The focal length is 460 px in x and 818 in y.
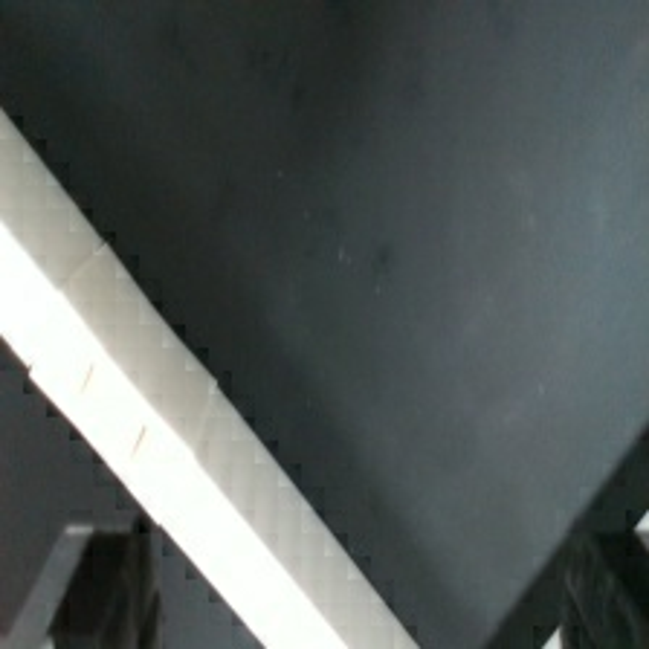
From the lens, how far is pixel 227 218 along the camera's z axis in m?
0.17

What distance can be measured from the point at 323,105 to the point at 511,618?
0.15 metres

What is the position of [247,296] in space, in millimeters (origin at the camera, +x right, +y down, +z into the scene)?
(-31, -5, 172)

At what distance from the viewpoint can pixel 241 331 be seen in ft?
0.57

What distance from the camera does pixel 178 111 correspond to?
0.519 feet

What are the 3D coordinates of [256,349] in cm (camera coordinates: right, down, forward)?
(-2.8, 0.6, 17.6)

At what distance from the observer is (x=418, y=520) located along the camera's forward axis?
190 millimetres

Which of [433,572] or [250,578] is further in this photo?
[433,572]

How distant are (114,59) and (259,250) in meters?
0.06

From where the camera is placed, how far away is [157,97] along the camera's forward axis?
158mm

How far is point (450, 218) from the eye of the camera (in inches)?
6.39

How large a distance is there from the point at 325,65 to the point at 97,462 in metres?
0.13

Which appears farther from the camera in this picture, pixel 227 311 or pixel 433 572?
pixel 433 572

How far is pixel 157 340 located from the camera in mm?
167

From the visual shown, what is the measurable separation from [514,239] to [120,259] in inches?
5.66

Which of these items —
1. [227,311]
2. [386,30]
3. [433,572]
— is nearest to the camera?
[386,30]

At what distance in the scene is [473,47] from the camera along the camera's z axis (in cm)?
15.0

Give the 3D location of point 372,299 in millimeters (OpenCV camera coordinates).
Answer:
(16, -4, 170)

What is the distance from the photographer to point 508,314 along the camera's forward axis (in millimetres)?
169

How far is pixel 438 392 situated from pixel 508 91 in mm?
66

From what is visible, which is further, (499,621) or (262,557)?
(499,621)

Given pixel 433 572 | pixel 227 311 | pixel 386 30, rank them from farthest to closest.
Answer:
pixel 433 572 > pixel 227 311 > pixel 386 30
